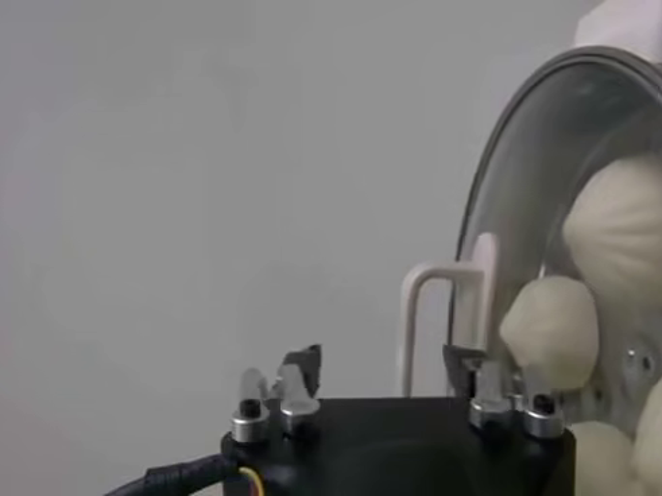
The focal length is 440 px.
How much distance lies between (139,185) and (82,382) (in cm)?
27.3

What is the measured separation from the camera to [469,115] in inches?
21.35

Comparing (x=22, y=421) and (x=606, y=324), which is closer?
(x=606, y=324)

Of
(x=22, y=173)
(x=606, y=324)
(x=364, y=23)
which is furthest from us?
(x=22, y=173)

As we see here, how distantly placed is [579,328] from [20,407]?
2.249 ft

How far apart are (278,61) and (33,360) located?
1.652 feet

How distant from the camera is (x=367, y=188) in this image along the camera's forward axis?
56.1 cm

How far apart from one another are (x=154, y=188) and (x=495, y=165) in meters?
0.440

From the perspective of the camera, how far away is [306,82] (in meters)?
0.547

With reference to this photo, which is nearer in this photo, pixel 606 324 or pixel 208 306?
pixel 606 324

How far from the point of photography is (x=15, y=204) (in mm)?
586

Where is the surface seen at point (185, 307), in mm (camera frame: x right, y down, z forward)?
(-189, 78, 590)

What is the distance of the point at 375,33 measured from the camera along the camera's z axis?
536mm

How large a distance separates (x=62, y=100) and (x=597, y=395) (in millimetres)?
649

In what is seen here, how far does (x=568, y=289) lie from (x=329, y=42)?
0.410 m

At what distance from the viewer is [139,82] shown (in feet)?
1.853

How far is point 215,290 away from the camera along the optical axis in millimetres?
586

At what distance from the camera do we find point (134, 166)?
57.6 centimetres

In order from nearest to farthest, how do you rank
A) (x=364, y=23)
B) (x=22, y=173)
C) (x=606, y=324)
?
(x=606, y=324)
(x=364, y=23)
(x=22, y=173)

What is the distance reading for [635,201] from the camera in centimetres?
19.4

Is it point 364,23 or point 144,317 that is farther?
point 144,317

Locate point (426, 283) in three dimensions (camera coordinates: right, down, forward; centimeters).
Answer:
(12.6, 4.7, 57.6)

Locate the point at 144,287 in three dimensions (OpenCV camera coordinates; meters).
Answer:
(-0.241, 0.052, 0.590)
